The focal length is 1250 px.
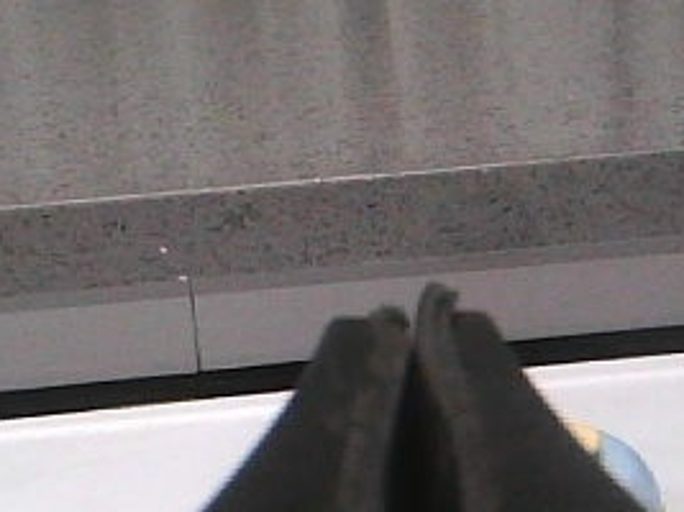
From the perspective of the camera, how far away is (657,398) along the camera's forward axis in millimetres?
522

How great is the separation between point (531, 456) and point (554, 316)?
1.543 feet

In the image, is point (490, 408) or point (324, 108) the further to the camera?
point (324, 108)

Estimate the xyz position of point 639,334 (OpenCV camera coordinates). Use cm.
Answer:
(13.2, 3.5, 56.1)

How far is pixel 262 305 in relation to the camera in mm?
551

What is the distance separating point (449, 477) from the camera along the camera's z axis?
9.4cm

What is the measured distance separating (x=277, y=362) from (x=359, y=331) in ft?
1.480

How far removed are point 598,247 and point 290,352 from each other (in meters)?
0.142

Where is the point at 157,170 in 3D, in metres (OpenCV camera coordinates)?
(-0.079, -0.037, 0.546)

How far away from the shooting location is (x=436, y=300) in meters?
0.124

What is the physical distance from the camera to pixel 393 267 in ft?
1.751

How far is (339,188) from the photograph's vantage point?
516 mm

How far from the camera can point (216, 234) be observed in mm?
522

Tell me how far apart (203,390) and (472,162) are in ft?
0.532

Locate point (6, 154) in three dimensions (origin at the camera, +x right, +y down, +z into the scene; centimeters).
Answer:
(-15.3, -4.7, 58.3)

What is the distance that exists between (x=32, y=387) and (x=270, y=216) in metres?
0.134

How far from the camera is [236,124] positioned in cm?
59.9

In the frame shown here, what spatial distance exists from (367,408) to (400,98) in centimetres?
51.8

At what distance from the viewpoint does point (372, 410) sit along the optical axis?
10.2 centimetres
